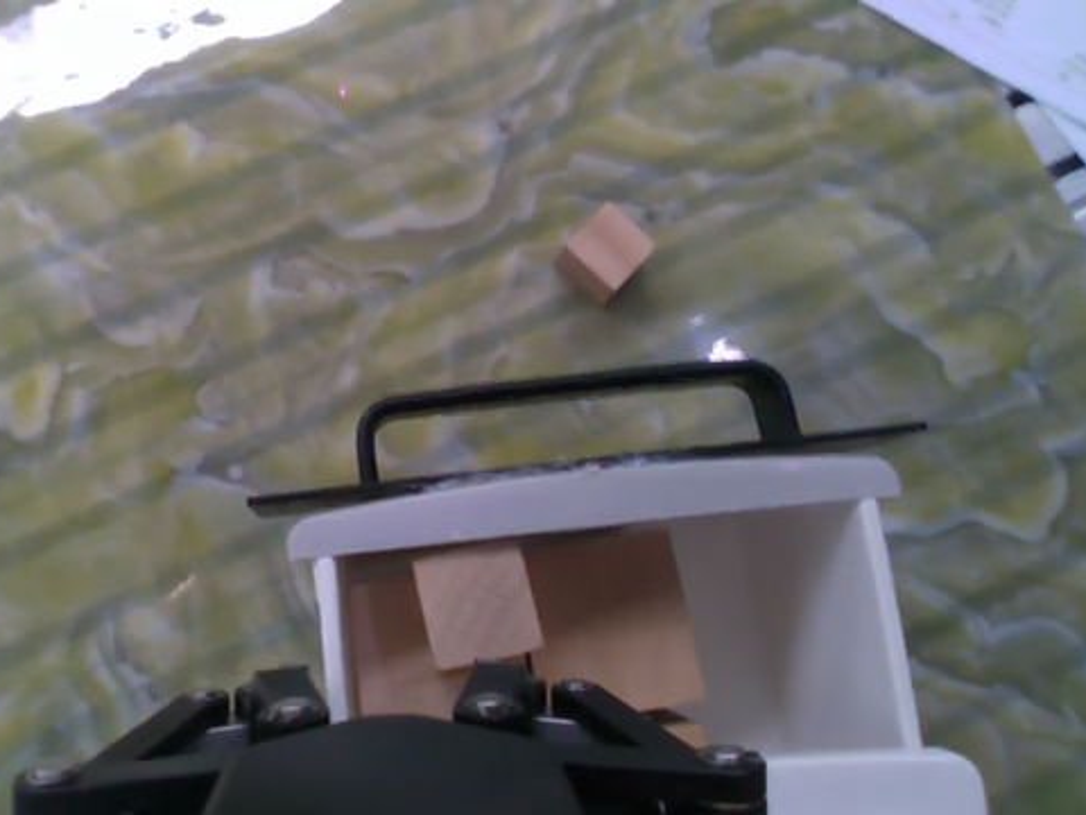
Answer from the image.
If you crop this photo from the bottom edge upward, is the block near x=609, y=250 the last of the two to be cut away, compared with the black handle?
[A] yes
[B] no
A

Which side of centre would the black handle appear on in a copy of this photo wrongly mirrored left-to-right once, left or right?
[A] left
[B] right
A

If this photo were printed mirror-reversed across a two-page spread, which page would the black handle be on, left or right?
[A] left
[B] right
A

